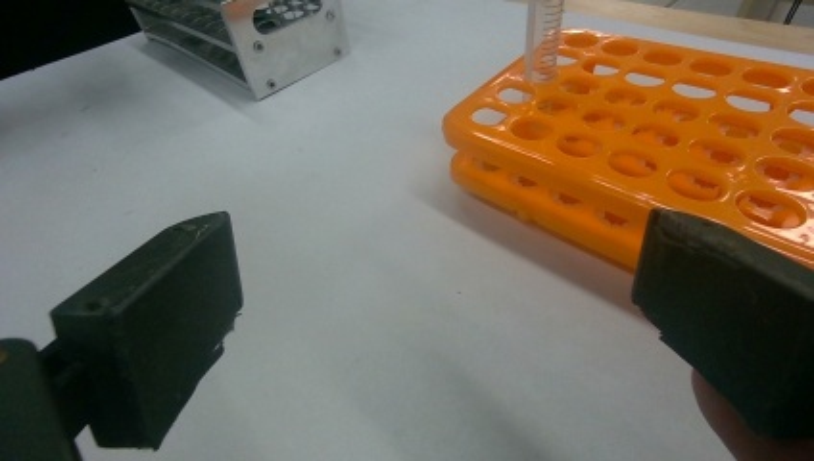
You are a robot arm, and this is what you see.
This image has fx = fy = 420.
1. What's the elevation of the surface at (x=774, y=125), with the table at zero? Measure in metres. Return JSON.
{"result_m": 0.050}
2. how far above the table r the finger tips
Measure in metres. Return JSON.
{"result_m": 0.072}
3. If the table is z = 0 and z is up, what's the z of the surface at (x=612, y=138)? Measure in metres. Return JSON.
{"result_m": 0.049}
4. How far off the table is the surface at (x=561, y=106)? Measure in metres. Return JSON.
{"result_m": 0.046}
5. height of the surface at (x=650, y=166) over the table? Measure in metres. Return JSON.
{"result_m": 0.046}
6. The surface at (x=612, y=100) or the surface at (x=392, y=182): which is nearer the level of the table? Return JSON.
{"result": "surface at (x=392, y=182)"}
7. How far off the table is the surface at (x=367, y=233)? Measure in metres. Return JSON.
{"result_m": 0.000}
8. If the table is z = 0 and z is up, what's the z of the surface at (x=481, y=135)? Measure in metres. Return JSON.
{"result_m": 0.047}
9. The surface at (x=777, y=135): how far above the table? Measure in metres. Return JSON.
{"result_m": 0.048}
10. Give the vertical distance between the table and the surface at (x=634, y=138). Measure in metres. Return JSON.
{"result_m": 0.049}
